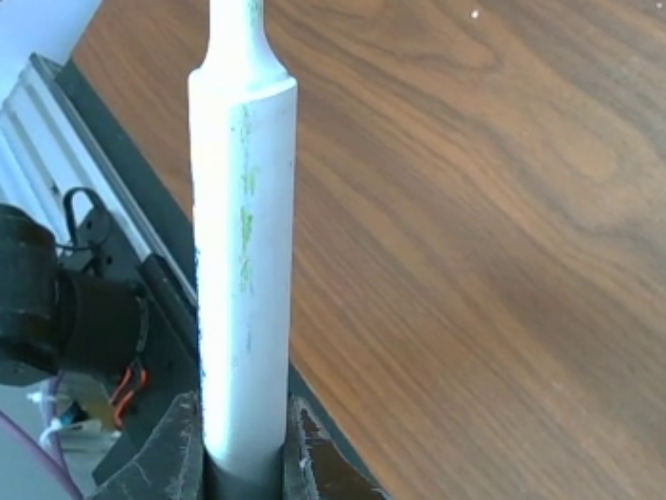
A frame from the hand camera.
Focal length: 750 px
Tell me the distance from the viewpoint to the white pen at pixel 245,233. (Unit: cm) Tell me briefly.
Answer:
8.9 centimetres or so.
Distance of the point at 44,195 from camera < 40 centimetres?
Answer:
Nope.
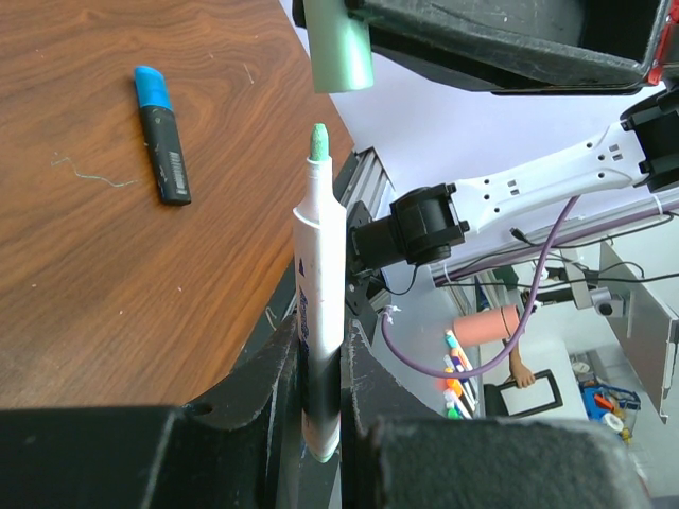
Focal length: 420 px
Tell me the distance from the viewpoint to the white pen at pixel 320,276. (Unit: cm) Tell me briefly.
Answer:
10.1 centimetres or so.
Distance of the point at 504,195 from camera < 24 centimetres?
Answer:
Nope.
